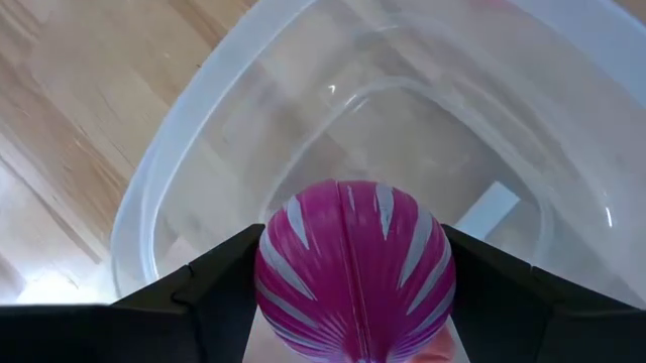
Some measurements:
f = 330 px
Question: From where this photo was taken, how far away is the surface at (212, 340)?
A: 66 millimeters
B: 33 millimeters
C: 16 millimeters
Answer: A

Question: dist the surface at (12, 201) to the surface at (319, 191)?
A: 184 millimeters
B: 87 millimeters
C: 41 millimeters
Answer: A

Question: distance camera the surface at (279, 23)
A: 65 millimeters
B: 31 millimeters
C: 136 millimeters
Answer: C

